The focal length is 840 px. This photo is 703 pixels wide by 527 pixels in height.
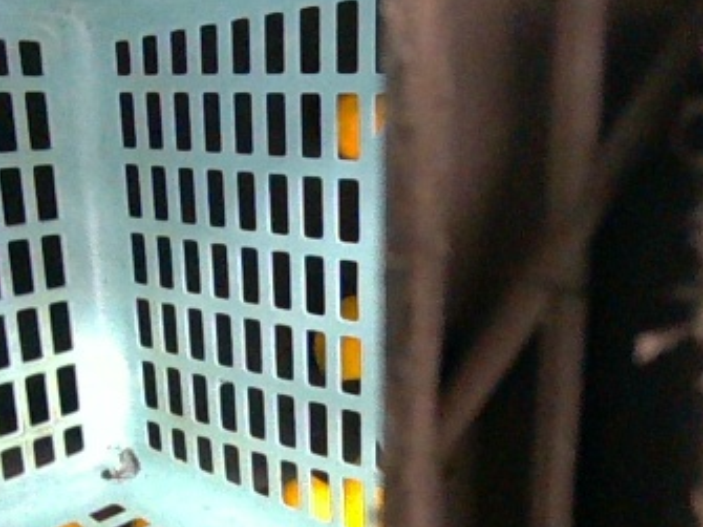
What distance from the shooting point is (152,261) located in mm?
335

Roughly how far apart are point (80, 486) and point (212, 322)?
9.9 cm

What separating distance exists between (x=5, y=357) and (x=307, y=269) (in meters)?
0.132

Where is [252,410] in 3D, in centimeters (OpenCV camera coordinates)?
(-3.7, 5.6, 31.7)

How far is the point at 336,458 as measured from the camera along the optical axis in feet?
0.964

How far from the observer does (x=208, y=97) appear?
0.299 metres

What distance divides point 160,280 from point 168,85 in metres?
0.075

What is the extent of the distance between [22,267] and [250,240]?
0.097m

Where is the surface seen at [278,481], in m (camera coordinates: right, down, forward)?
(-0.028, 0.083, 0.316)

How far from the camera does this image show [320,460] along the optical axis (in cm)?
30.0

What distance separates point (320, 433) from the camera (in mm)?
297

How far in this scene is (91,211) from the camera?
346 mm

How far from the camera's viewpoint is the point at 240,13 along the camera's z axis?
28.1 cm

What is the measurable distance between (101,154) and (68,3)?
5.5cm

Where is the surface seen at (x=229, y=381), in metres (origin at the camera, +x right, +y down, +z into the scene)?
(-0.046, 0.045, 0.323)

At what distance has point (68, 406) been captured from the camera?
35.2 centimetres

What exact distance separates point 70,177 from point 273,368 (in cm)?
11.4

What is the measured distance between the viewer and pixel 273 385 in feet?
1.008
